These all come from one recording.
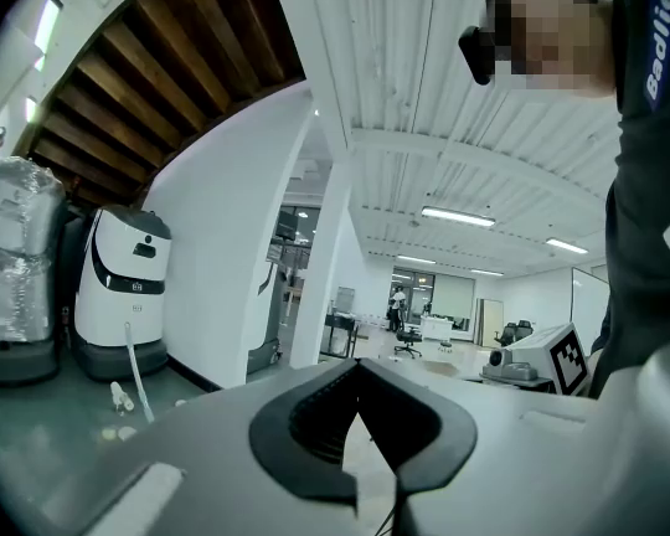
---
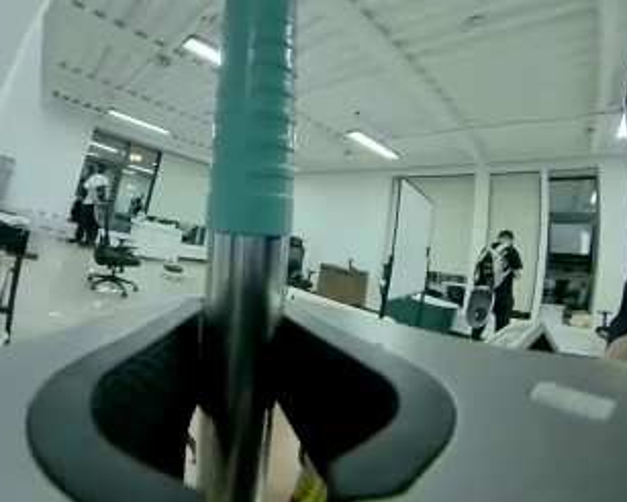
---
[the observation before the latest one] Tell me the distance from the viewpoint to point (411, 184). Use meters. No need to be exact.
2.5

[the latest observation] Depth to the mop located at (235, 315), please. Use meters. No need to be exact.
0.1

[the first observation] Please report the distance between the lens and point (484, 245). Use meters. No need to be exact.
3.6

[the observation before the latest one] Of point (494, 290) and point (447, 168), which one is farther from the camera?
point (494, 290)

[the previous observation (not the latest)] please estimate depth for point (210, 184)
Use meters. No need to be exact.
1.3

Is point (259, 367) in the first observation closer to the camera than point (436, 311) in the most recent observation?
yes

